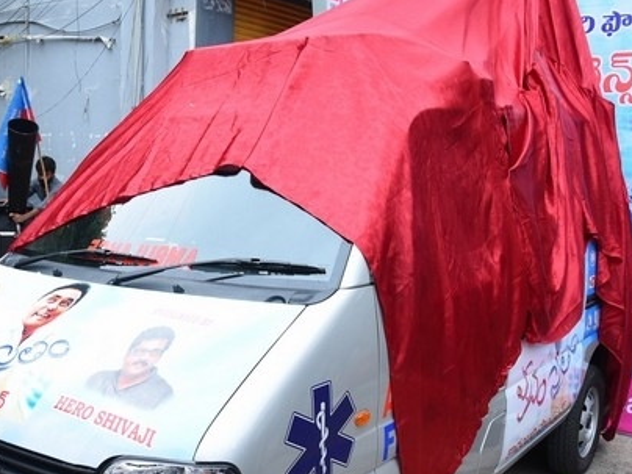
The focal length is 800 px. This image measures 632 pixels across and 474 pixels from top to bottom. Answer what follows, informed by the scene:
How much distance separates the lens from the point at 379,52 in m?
3.25

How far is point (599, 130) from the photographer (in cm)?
498

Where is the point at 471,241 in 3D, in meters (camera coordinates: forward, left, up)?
(3.18, -0.59, -0.02)

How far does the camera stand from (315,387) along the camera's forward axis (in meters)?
2.32

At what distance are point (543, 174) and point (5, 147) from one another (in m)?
4.50

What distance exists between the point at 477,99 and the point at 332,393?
5.03 feet

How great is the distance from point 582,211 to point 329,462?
8.22 feet

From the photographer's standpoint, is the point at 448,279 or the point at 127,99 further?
the point at 127,99

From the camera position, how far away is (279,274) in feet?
8.82

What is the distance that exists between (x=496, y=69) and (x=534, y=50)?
19.0 inches

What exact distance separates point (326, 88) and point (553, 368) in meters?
1.89

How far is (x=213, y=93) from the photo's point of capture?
11.0 ft

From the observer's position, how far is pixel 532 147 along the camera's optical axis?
379 centimetres

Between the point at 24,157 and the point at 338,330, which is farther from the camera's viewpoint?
the point at 24,157

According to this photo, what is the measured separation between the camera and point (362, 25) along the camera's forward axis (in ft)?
11.7

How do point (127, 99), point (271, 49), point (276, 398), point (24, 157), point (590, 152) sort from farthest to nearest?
1. point (127, 99)
2. point (24, 157)
3. point (590, 152)
4. point (271, 49)
5. point (276, 398)

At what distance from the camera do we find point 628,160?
5.98 metres

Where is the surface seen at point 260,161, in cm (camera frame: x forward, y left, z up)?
(291, 21, 27)

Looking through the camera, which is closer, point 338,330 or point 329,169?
point 338,330

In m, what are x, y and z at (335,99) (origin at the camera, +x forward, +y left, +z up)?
(3.10, -0.07, 0.52)

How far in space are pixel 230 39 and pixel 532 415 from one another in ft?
19.6

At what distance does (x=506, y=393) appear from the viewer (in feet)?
11.4

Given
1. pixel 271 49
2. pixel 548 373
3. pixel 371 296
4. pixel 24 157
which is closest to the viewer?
pixel 371 296
